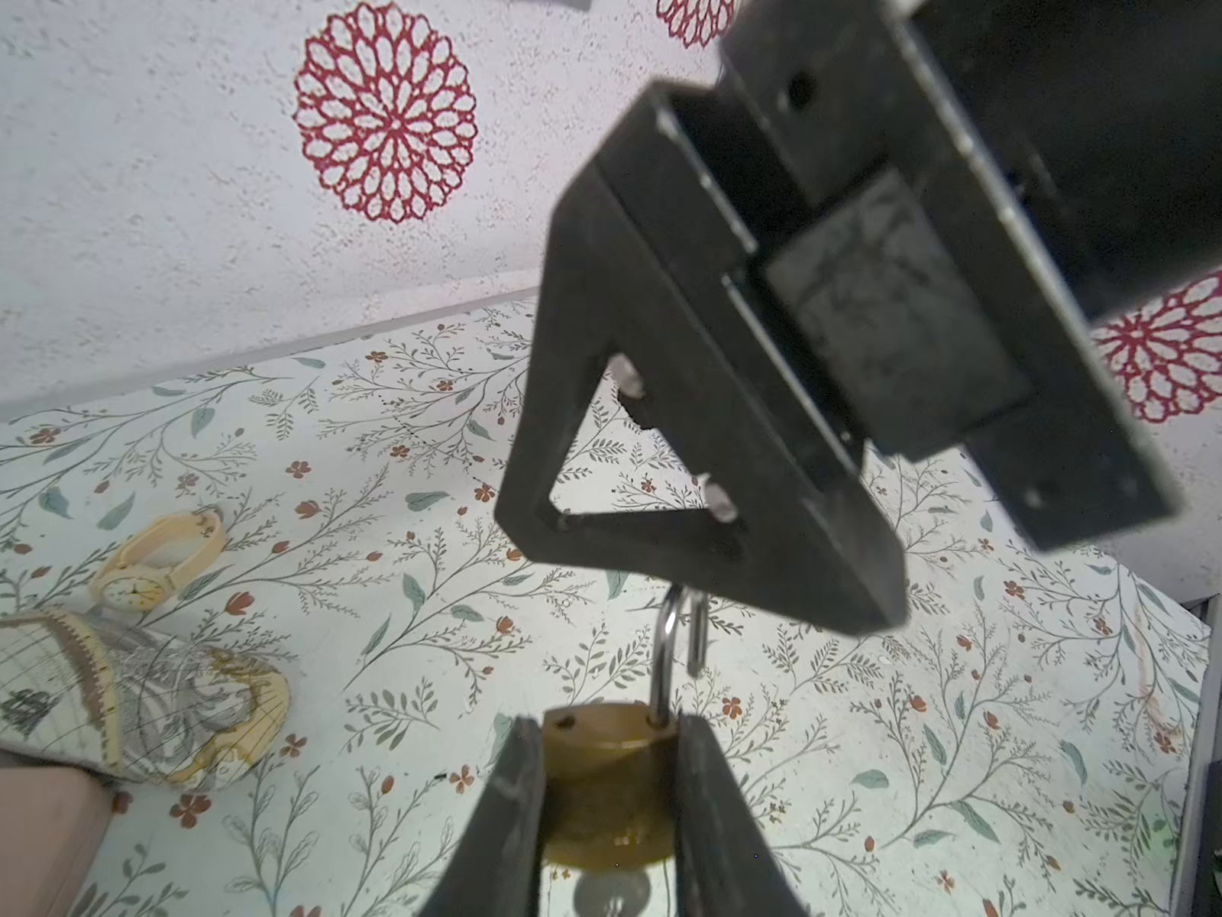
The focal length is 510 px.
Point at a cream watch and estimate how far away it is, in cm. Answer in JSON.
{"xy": [132, 587], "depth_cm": 30.0}
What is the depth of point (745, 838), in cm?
6.5
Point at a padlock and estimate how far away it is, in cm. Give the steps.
Pixel: (606, 743)
Opposite edges: (544, 715), (676, 734)
Span in pixels = √((676 - 544)² + (734 - 715)²) = 133 px
Physical span ≈ 2.3 cm
Depth = focal length × physical span / span in pixels = 510 × 2.3 / 133 = 8.8 cm
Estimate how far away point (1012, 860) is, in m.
0.313
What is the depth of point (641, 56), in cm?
60.2
